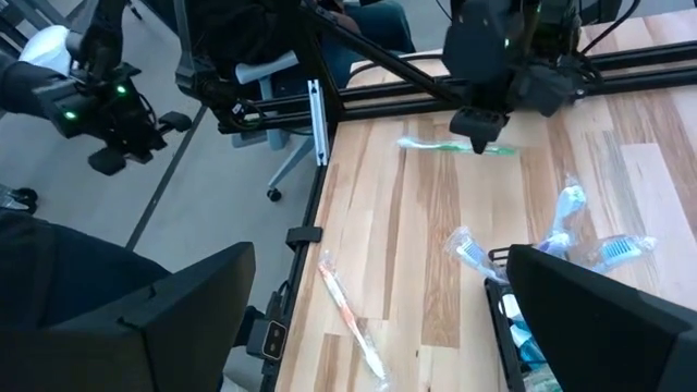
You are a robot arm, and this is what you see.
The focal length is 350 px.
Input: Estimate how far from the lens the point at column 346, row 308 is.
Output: 49.1 centimetres.
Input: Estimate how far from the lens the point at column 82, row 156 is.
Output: 261.2 centimetres.
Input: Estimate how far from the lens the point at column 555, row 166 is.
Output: 51.7 centimetres.
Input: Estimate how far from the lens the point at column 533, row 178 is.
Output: 51.7 centimetres.
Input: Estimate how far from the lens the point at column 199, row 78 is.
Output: 66.5 centimetres.
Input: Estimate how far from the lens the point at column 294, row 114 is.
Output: 73.1 centimetres.
